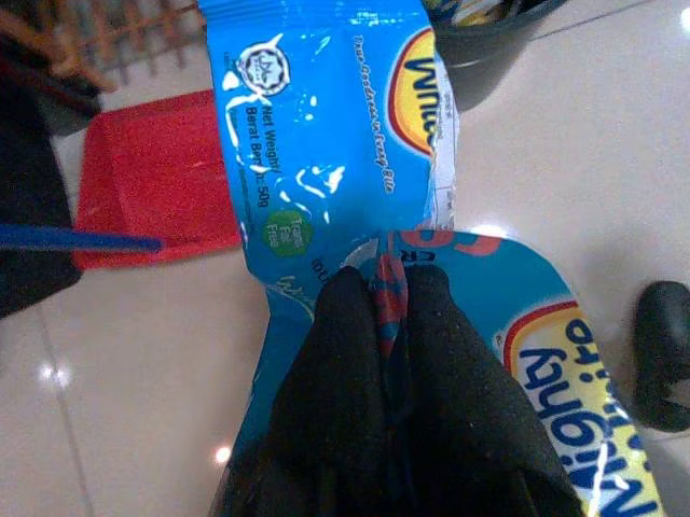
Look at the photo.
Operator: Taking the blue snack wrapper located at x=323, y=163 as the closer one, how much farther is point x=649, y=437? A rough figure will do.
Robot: around 0.46 m
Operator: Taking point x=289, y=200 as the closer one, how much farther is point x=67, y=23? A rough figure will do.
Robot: around 0.45 m
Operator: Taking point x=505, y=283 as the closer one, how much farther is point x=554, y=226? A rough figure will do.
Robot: around 0.48 m
